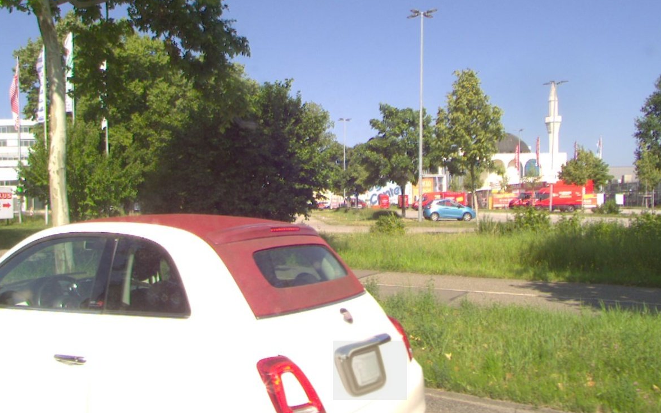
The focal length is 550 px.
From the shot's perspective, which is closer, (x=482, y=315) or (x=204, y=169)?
(x=482, y=315)

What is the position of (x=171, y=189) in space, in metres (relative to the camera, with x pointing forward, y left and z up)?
(18.16, 5.35, 0.54)

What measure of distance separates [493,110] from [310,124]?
8.16 metres

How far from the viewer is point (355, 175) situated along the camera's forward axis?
5516cm

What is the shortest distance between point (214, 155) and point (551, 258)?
9.17 meters

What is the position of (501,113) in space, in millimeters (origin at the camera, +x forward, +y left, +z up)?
(21561, -6491, 3420)

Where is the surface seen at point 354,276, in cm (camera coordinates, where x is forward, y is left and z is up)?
(312, -13, -38)

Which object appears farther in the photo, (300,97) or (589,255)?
(300,97)

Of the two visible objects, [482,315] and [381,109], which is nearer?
[482,315]

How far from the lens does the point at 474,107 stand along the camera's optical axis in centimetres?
2184

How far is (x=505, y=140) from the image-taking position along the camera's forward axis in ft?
72.5

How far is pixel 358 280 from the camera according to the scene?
3243mm

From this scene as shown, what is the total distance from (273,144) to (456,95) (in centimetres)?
875

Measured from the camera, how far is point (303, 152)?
56.2 feet

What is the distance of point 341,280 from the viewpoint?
302 cm

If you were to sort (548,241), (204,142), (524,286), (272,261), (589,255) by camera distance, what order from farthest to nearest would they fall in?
(204,142), (548,241), (589,255), (524,286), (272,261)

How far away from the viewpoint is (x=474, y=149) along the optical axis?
20480mm

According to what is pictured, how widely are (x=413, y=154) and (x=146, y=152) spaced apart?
1794cm

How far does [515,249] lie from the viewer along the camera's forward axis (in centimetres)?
1309

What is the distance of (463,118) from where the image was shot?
823 inches

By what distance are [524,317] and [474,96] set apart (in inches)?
625

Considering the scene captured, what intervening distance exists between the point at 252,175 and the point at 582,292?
9805 mm

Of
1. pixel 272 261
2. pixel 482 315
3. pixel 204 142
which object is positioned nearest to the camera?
pixel 272 261
